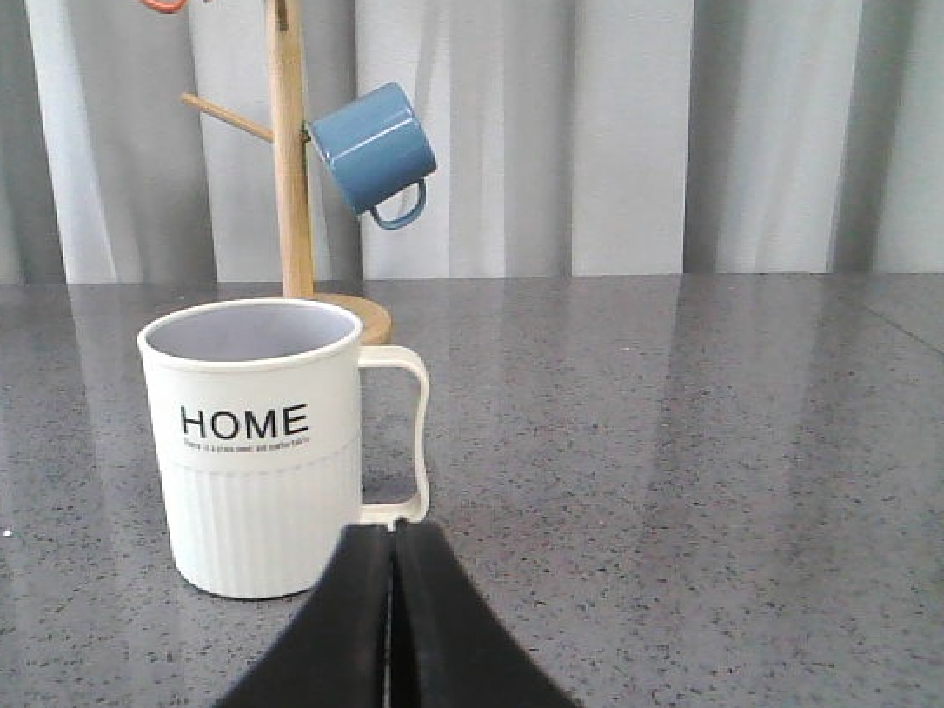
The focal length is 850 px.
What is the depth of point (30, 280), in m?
0.794
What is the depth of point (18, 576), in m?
0.341
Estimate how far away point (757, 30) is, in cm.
66.9
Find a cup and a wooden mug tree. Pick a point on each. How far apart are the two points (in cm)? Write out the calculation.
Cup: pixel (371, 145), depth ≈ 55.0 cm
Wooden mug tree: pixel (285, 136), depth ≈ 56.5 cm
Difference in the image plane ≈ 5.8 cm
Depth difference = 56.5 - 55.0 = 1.5 cm
Straight-line distance = √(difference in the image plane² + depth difference²) = √(5.8² + 1.5²) = 6.0 cm
